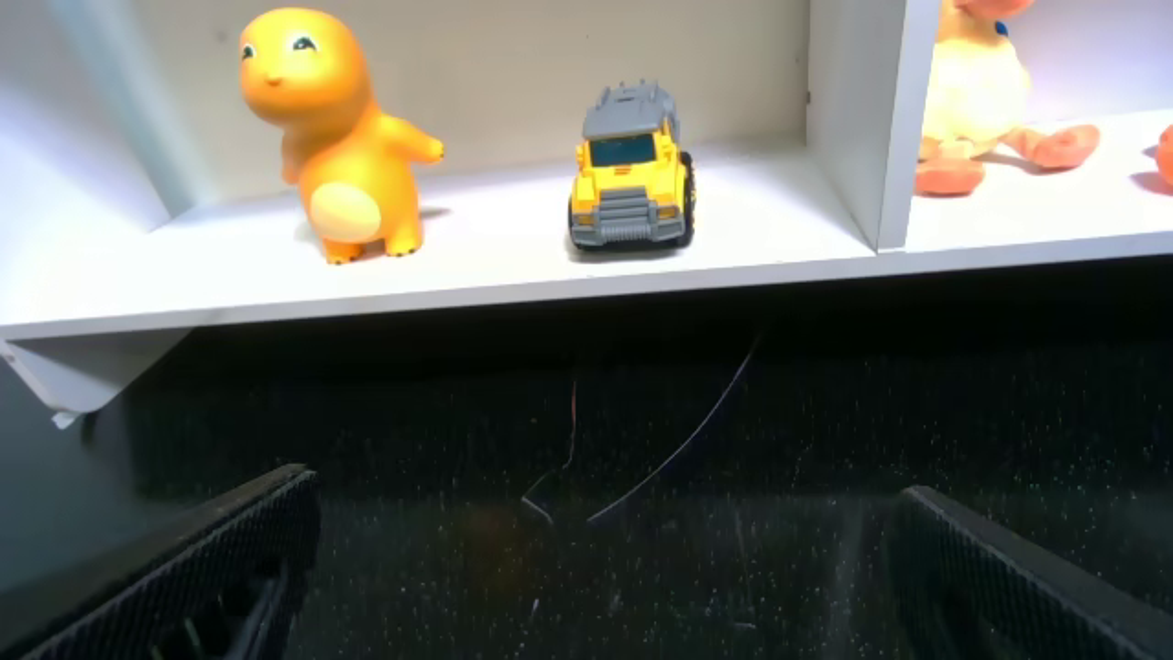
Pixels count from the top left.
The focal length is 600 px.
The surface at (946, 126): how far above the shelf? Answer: It's 1.1 inches up.
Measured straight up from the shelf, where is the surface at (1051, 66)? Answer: Its height is 1.1 inches.
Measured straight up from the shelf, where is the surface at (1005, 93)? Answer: Its height is 1.6 inches.
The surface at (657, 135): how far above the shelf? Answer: It's 2.3 inches up.
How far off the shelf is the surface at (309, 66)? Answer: Its height is 4.4 inches.
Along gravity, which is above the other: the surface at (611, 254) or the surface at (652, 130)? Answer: It's the surface at (652, 130).
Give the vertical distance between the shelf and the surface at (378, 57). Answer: It's 3.6 inches up.
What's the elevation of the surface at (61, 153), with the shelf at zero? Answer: It's 2.9 inches up.
